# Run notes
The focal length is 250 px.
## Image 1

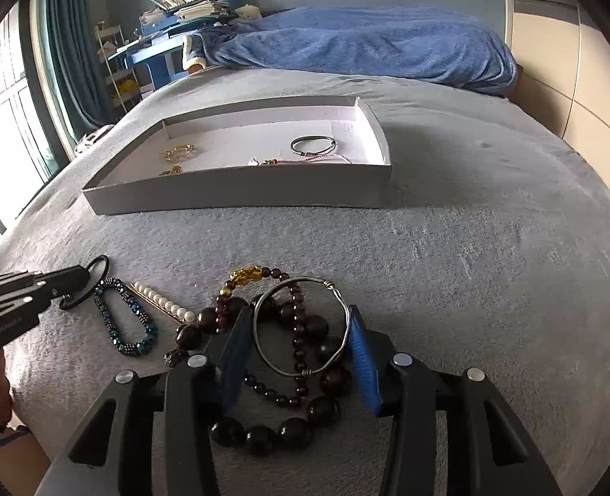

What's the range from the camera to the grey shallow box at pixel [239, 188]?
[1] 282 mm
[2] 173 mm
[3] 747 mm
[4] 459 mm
[2]
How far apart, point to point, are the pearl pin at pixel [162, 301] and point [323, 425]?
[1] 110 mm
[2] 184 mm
[1]
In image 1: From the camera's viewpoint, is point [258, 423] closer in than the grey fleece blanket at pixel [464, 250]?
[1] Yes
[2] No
[1]
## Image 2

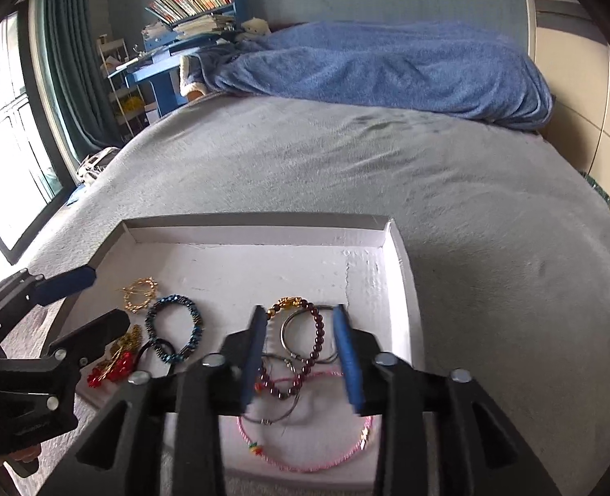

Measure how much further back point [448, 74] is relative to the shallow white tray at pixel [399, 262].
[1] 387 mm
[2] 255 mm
[1]
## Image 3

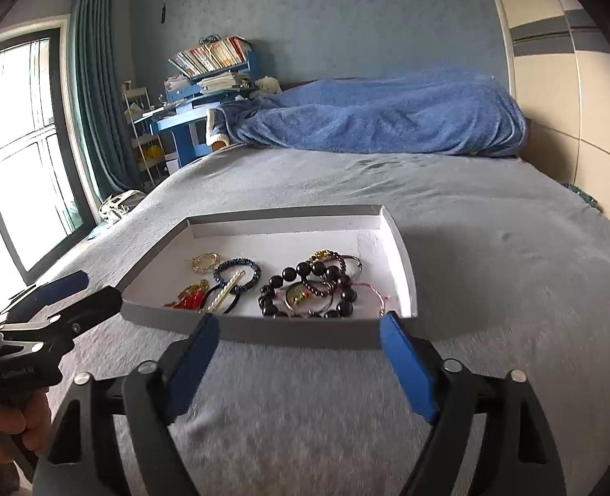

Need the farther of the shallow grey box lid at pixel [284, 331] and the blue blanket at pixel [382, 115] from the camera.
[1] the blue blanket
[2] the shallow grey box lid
[1]
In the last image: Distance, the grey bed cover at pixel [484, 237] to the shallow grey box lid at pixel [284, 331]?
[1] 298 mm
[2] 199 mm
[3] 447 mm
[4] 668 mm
[1]
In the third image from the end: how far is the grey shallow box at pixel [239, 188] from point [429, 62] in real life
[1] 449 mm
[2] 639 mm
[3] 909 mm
[3]
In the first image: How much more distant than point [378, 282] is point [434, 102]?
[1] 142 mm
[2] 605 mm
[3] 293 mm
[3]
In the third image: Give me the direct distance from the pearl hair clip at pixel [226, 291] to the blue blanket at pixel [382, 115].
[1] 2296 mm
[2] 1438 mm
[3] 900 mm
[3]
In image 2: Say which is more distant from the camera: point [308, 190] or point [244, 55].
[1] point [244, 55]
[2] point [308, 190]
[1]
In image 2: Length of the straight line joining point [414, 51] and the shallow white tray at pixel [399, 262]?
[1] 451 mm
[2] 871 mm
[2]
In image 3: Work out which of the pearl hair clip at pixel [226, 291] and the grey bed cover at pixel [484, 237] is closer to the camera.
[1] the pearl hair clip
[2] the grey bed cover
[1]
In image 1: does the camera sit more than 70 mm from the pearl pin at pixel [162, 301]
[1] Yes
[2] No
[1]
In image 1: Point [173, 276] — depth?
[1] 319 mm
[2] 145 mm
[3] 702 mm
[2]
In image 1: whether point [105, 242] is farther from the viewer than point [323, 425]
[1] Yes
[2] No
[1]
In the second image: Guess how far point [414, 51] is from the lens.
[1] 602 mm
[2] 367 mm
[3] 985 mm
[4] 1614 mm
[1]
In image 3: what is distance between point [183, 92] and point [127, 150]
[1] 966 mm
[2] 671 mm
[2]
